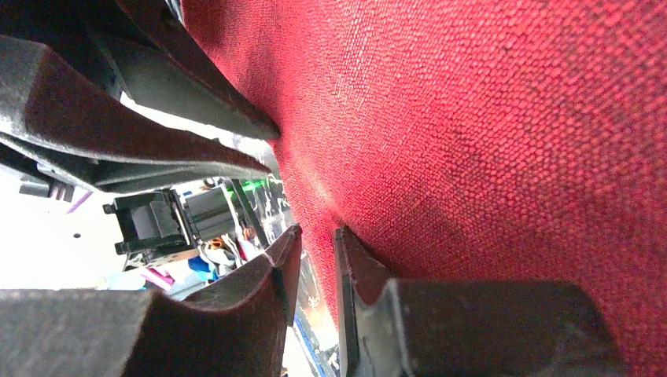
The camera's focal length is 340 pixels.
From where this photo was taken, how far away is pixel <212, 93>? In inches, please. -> Approx. 6 inches.
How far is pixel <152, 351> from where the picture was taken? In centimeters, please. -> Approx. 4 centimeters.
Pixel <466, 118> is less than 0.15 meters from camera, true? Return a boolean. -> True
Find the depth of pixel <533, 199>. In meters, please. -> Approx. 0.06 meters.
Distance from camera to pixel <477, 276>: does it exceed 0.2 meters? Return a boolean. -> False
